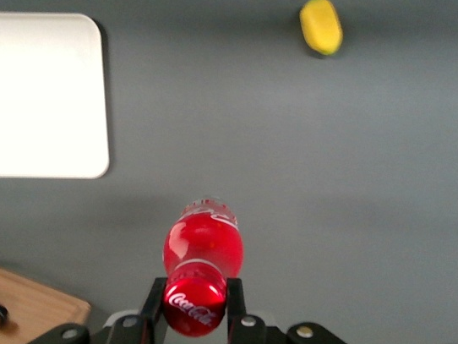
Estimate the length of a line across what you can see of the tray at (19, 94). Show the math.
Physical span: about 27.1 cm
Opposite edges: (24, 13), (24, 177)
Span in the image = 177 - 13 = 164 px
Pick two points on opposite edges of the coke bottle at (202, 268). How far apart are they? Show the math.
Physical span: about 4.6 cm
Opposite edges: (165, 268), (240, 268)
Span in the image = 240 - 165 = 75 px
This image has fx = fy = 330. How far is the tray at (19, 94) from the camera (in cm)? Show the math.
Depth = focal length * physical span / span in the image = 330 * 27.1 / 164 = 54.5 cm
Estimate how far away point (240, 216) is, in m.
0.591
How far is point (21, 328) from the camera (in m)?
0.540
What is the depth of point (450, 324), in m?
0.645
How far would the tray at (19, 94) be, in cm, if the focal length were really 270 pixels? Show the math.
Depth = focal length * physical span / span in the image = 270 * 27.1 / 164 = 44.6 cm
